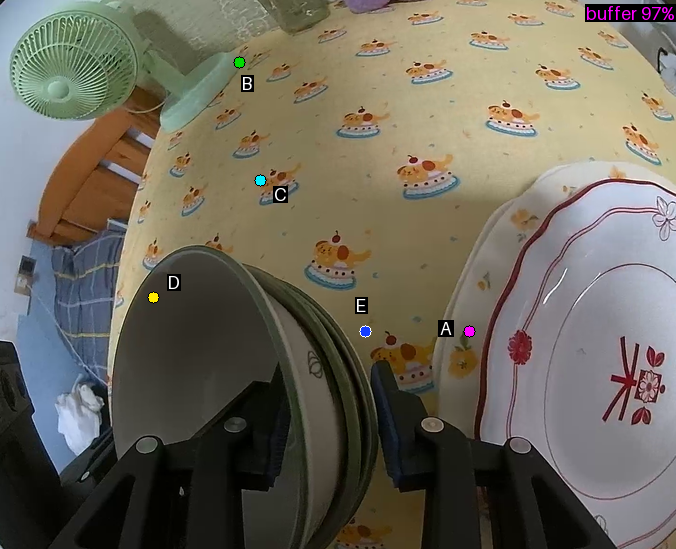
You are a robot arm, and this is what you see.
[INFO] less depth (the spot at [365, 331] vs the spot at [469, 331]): the spot at [469, 331]
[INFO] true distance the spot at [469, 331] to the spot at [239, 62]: 47.2 centimeters
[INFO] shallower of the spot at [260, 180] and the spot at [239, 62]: the spot at [260, 180]
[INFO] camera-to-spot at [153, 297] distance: 11.1 centimeters
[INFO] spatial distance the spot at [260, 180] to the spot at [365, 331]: 15.7 centimeters
